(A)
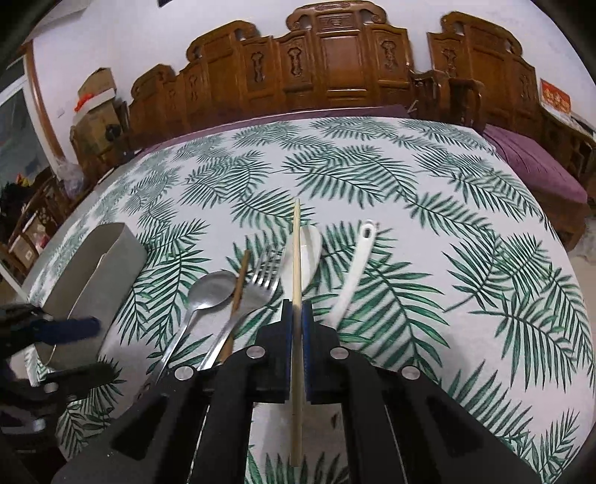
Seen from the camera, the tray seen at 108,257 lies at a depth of 19.2 cm.
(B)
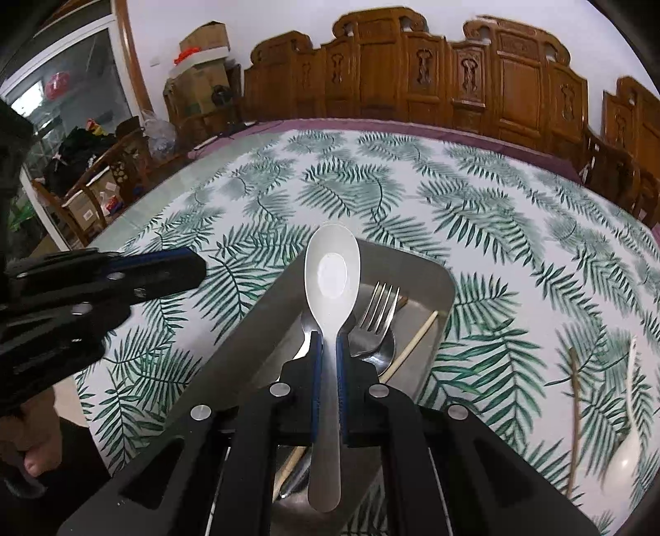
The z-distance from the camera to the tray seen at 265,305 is 18.2 cm.
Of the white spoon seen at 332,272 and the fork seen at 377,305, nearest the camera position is the white spoon.
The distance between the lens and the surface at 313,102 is 125.0 cm.
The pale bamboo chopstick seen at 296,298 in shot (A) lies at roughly 13.1 cm from the camera.
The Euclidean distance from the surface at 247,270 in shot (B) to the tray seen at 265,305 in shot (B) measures 11.4 cm.
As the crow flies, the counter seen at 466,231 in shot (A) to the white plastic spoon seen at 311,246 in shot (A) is 16.5 cm.
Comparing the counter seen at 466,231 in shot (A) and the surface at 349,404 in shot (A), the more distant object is the counter seen at 466,231 in shot (A).
